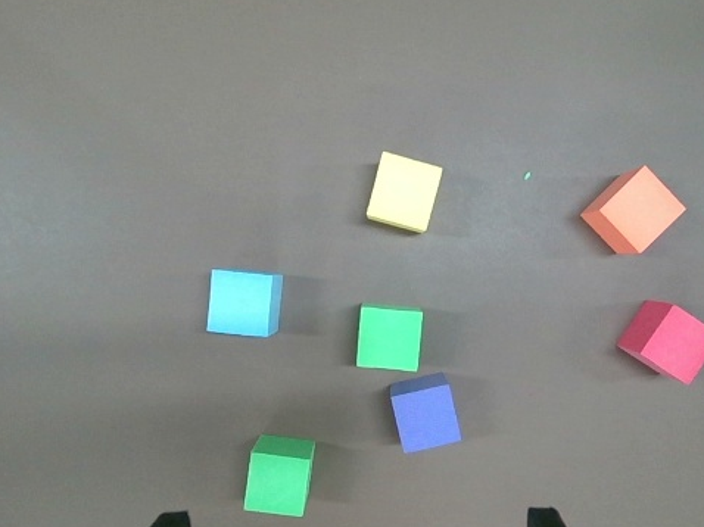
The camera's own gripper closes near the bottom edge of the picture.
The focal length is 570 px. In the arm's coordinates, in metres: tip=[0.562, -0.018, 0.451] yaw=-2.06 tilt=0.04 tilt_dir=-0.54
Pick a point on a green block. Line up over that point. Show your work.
Green block: pixel (282, 461)
Where the gripper would land: (382, 344)
Offset right in the image: about -0.101 m
Offset up in the image: about -0.116 m
Image right, in the arm's axes = (cos(yaw), sin(yaw)) = (cos(-2.06), sin(-2.06)) = (-0.470, -0.883)
Image up, in the arm's axes = (-sin(yaw), cos(yaw)) = (0.883, -0.470)
Move = offset right * image right + offset up * image up = -0.101 * (-0.470, -0.883) + (-0.116) * (0.883, -0.470) = (-0.055, 0.144) m
Goal = tip + move = (0.562, -0.018) + (-0.055, 0.144) = (0.507, 0.126) m
Length of the move = sqrt((-0.055)^2 + 0.144^2) = 0.154 m
Lined up to begin with (within 0.02 m)? 0.154 >= 0.02, so no
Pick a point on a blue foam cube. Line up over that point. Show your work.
Blue foam cube: pixel (245, 296)
Where the gripper would land: (382, 344)
Offset right in the image: about -0.131 m
Offset up in the image: about 0.049 m
Image right, in the arm's axes = (cos(yaw), sin(yaw)) = (cos(-2.06), sin(-2.06)) = (-0.470, -0.883)
Image up, in the arm's axes = (-sin(yaw), cos(yaw)) = (0.883, -0.470)
Move = offset right * image right + offset up * image up = -0.131 * (-0.470, -0.883) + 0.049 * (0.883, -0.470) = (0.105, 0.093) m
Goal = tip + move = (0.562, -0.018) + (0.105, 0.093) = (0.667, 0.075) m
Length of the move = sqrt(0.105^2 + 0.093^2) = 0.140 m
Lined up to begin with (within 0.02 m)? 0.140 >= 0.02, so no
